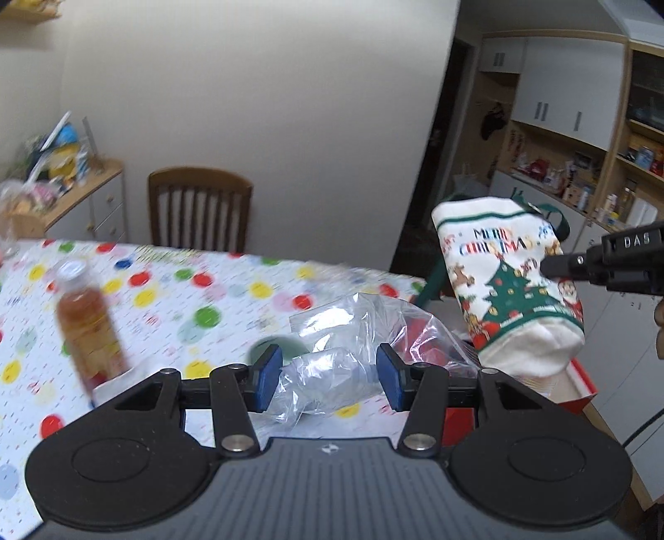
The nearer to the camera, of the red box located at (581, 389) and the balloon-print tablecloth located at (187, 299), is the red box.
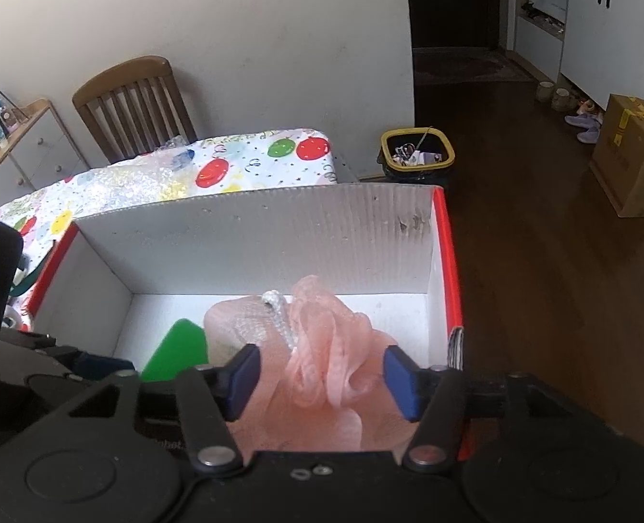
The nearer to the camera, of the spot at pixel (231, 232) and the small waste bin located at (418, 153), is the spot at pixel (231, 232).
